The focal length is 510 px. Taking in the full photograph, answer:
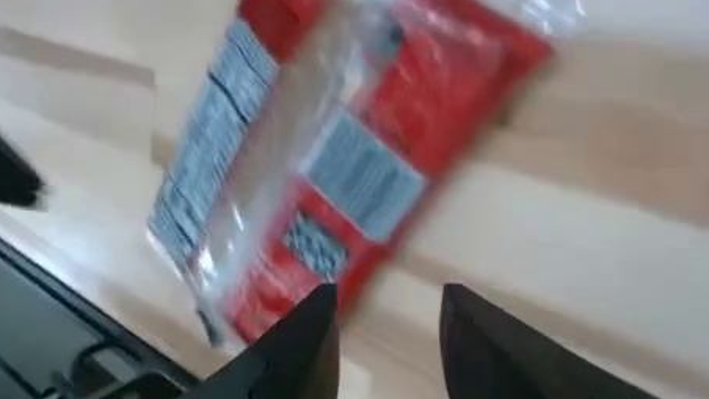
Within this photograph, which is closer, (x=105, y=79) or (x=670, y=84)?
(x=670, y=84)

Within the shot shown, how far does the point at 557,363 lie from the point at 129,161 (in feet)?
0.835

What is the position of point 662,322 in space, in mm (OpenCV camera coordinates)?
(97, 39, 159)

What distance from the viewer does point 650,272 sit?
0.515ft

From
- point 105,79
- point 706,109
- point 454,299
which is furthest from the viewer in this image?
point 105,79

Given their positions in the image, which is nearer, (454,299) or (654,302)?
(454,299)

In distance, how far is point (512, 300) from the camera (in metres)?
0.184

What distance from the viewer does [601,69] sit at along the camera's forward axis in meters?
0.154

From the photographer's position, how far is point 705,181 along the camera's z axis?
0.480 ft

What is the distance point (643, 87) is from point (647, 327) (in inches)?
2.95

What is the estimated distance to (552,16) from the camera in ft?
0.519

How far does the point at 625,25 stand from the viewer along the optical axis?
14.9 cm

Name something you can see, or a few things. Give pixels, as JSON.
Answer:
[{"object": "packet", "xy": [338, 154]}]

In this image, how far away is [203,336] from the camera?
0.261 meters

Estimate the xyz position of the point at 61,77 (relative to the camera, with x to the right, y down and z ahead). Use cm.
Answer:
(-17.1, -7.1, 29.2)

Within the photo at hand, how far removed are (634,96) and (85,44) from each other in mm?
265

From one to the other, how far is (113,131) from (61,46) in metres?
0.061

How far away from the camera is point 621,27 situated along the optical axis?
15.0 centimetres
